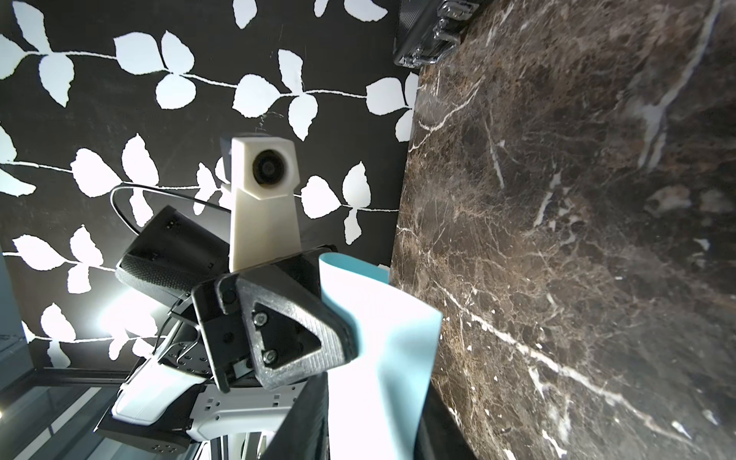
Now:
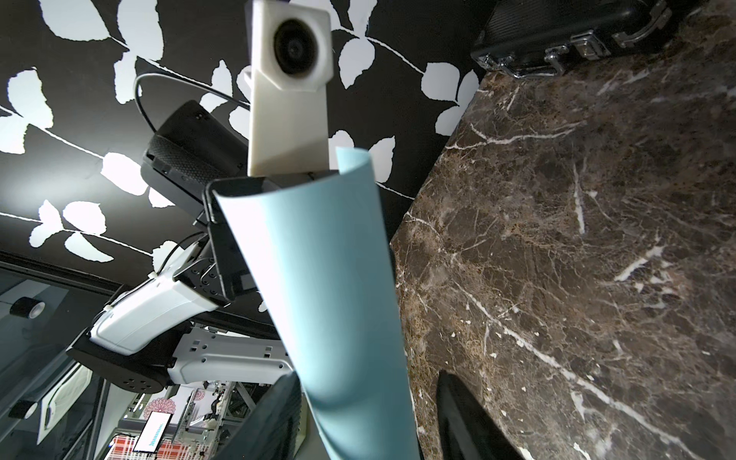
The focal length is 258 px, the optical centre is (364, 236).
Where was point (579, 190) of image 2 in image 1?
[493, 145]
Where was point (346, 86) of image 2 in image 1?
[303, 138]
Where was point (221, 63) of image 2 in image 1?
[200, 166]
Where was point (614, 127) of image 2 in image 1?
[502, 69]
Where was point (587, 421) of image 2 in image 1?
[547, 400]
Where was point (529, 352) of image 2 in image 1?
[491, 334]
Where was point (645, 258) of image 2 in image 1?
[550, 191]
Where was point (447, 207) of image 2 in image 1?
[417, 208]
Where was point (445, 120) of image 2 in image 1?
[402, 127]
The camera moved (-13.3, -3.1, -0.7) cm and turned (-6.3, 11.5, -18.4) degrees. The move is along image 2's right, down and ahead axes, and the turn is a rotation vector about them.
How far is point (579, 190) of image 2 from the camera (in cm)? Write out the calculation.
In image 1: (493, 145)
Lens distortion: small
Without the rotation = (493, 145) rotated by (6.3, -11.5, 18.4) degrees = (462, 158)
Shift in x = 462 - 579 = -117 px
Pixels from centre = 462 - 364 = 98 px
Depth = (focal length * move right - pixels from centre * move ahead) / shift = (258 * (-13.3) - 98 * (-0.7)) / (-117) = (-3431.4 - (-68.6)) / (-117) = -3362.8 / (-117) = 28.7 cm
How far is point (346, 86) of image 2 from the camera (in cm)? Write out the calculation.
In image 1: (303, 138)
Lens distortion: small, but non-square pixels can throw off triangulation
Estimated depth ~ 54.6 cm
